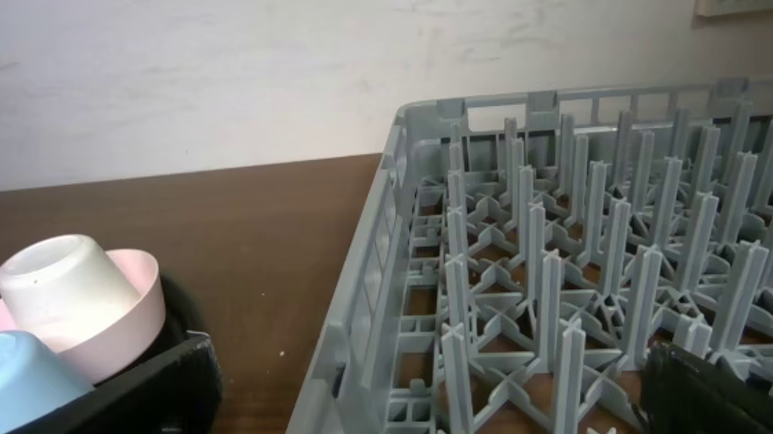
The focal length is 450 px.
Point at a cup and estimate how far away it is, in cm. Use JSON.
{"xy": [68, 294], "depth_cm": 29.7}
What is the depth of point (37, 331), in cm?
29.1
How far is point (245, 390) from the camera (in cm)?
30.2
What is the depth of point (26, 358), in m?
0.233
